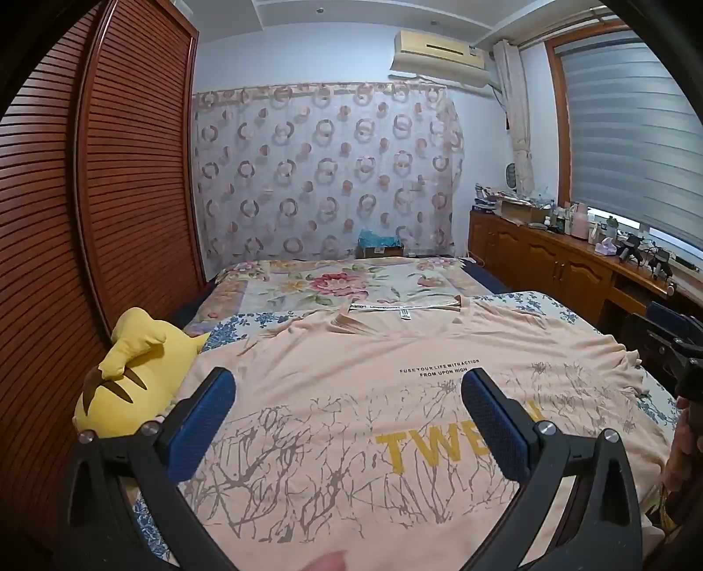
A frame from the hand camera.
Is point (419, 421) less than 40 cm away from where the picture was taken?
yes
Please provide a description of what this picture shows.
The picture shows a bedroom in which a light-coloured printed T-shirt is spread out on a patterned surface in front of dark gripper jaws, with a yellow plush object, a floral-covered bed and wooden cabinets nearby.
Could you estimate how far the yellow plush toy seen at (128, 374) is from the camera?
approx. 39 cm
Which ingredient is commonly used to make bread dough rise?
Yeast
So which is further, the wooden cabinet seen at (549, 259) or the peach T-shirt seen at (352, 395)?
the wooden cabinet
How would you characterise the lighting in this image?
Fairly bright and even indoor lighting
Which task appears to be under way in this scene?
Handling or folding a garment
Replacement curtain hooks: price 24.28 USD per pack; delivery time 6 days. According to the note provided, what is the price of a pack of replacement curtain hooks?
The price is 24.28 USD per pack.
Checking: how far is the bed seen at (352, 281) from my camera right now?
approx. 132 cm
